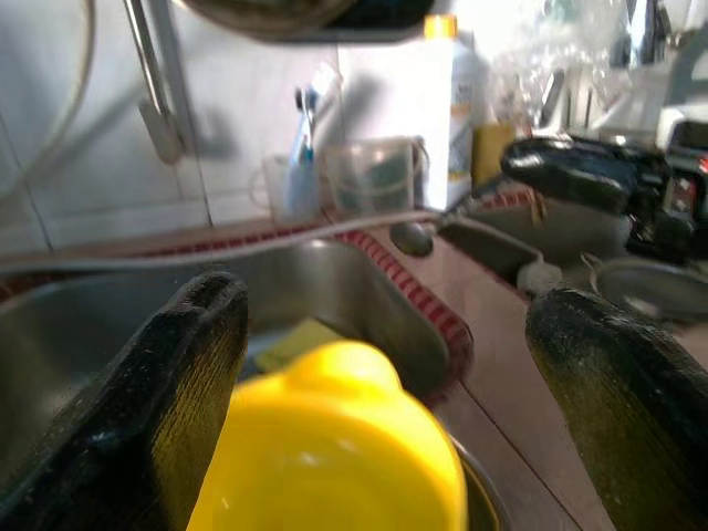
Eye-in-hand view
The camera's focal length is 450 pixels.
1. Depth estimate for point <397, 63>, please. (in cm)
Approx. 60.2 cm
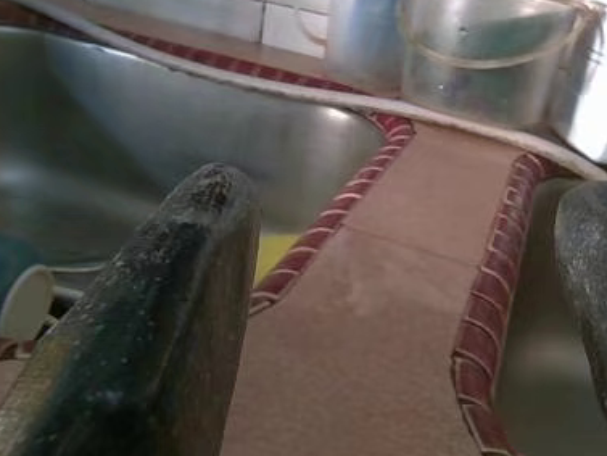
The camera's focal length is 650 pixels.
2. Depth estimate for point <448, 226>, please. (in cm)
Approx. 30.9 cm
